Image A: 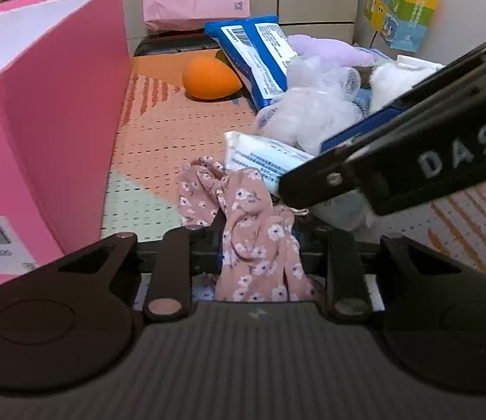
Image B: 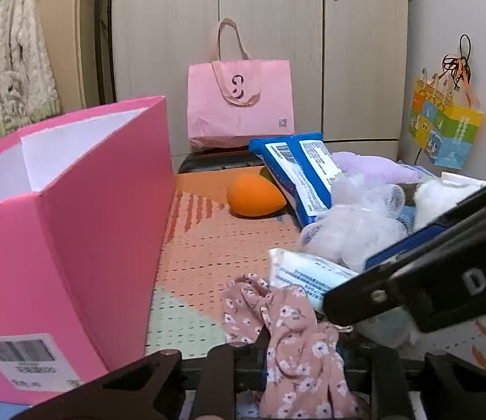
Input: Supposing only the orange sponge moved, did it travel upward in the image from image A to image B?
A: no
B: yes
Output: A: no
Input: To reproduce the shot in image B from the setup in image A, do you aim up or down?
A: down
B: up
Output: B: up
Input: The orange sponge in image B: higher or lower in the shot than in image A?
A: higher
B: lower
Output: B: lower
